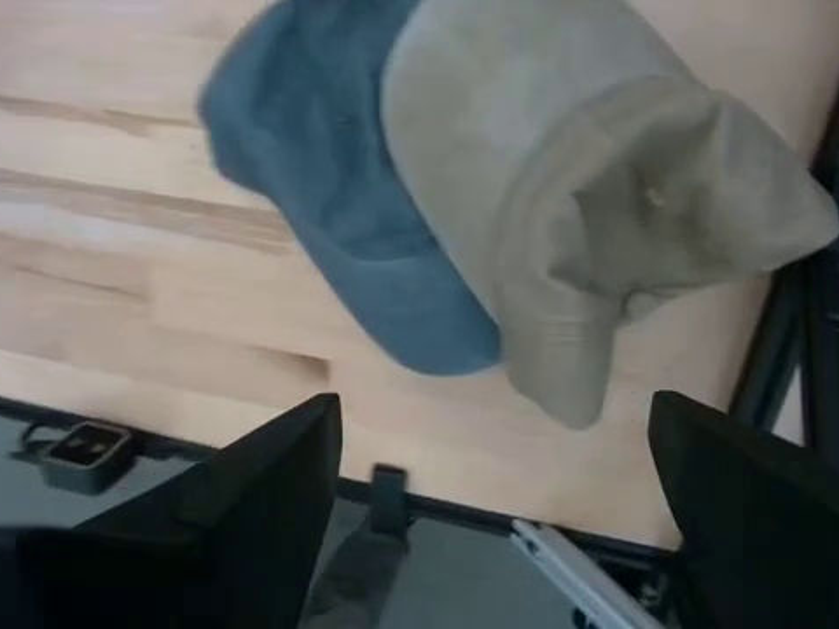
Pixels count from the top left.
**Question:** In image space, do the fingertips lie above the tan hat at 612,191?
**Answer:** no

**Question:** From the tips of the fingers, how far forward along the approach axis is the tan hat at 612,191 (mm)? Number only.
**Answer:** 147

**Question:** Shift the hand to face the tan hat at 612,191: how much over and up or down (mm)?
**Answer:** right by 63; up by 23

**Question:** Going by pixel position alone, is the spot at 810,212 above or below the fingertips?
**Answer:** above

